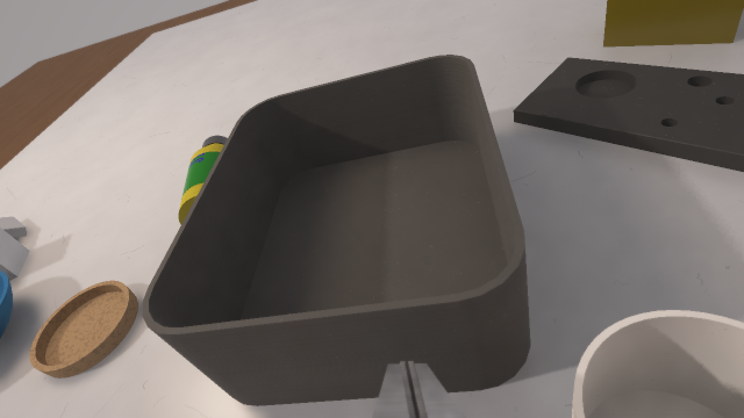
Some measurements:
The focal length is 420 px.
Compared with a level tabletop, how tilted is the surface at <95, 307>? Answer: 0°.
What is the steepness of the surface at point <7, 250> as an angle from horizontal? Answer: 90°.
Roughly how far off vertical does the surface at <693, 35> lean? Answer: 0°.
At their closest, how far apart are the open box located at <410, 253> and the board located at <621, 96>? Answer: 3.8 centimeters.
